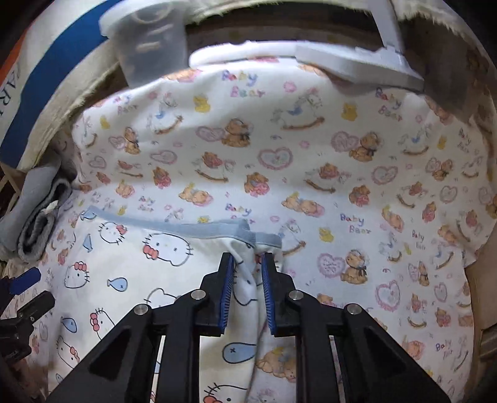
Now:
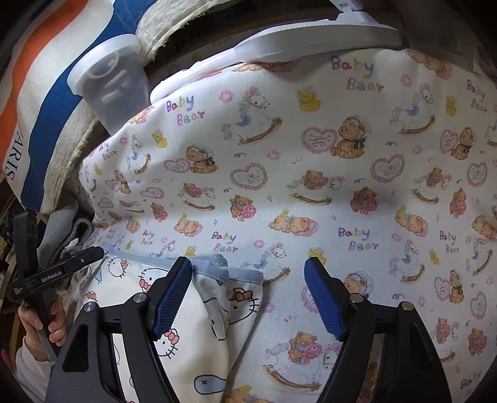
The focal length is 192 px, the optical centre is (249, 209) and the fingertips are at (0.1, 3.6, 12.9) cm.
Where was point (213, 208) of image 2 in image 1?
[226, 181]
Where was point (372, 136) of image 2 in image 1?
[382, 149]
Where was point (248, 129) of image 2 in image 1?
[295, 118]
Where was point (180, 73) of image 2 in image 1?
[228, 46]
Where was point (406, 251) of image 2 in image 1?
[390, 239]
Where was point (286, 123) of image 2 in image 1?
[326, 123]
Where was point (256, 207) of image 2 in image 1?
[270, 186]
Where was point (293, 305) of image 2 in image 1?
[310, 271]
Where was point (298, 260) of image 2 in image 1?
[310, 235]
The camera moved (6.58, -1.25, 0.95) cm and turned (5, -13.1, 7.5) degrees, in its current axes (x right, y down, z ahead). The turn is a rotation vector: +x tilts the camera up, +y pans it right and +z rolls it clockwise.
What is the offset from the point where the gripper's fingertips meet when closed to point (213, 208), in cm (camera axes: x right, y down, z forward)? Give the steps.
Match in image 1: (226, 181)
Lens distortion: small
Without the rotation = (226, 181) rotated by (-5, 13.1, -7.5) degrees = (268, 198)
Shift in x = 268 - 213 = 55 px
Pixels from centre = 268 - 249 = 19 px
Depth = (focal length · move right - pixels from centre · move ahead) / shift = (192 · 6.58 - 19 · 0.95) / 55 = (1263.36 - 18.05) / 55 = 1245.31 / 55 = 22.6 cm
Right of the camera = (x - centre x) · depth / focal length = (213 - 249) · 22.6 / 192 = -4.2 cm
Down from the camera = (y - centre y) · depth / focal length = (208 - 209) · 22.6 / 192 = -0.1 cm
From the fingertips = (right, down, depth) - fingertips = (-4.2, -0.1, 22.6) - (0.1, 3.6, 12.9) = (-4.3, -3.7, 9.7) cm
Between the fingers? no
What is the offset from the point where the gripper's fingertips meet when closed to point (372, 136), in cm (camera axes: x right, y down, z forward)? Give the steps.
Match in image 1: (382, 149)
Lens distortion: too large to triangulate
Depth by eye ≈ 11.7 cm
Right of the camera ≈ 9.5 cm
Down from the camera ≈ -5.7 cm
From the fingertips = (right, down, depth) - fingertips = (9.5, -5.7, 11.7) - (0.1, 3.6, 12.9) = (9.4, -9.3, -1.2) cm
Between the fingers? no
